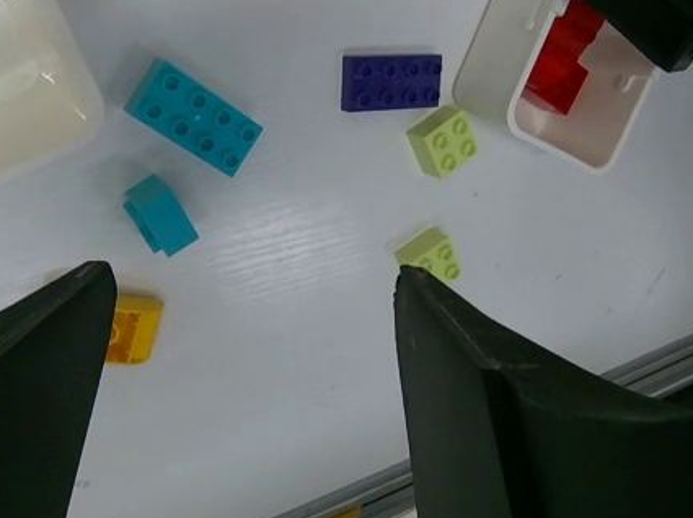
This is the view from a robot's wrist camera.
<question>Would a gripper moving from the yellow-orange brick near (132,328) to the dark purple brick near (390,80) need to go leftward in the frame?</question>
<answer>No.</answer>
<question>If you reflected this image in a mirror held along its bottom edge, would the reflection show the dark purple brick near (390,80) to the left or right of the yellow-orange brick near (132,328)?</question>
<answer>Right.</answer>
